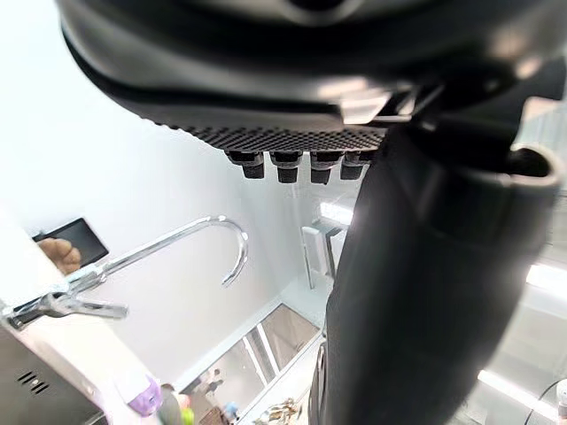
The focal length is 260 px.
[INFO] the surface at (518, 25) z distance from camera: 1.4 inches
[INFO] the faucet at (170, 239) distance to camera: 21.4 inches
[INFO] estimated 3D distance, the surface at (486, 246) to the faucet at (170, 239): 22.8 inches
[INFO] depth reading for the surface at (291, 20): 1.5 inches
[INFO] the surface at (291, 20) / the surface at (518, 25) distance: 1.2 inches
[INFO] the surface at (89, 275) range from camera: 18.2 inches
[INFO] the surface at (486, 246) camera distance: 1.8 inches
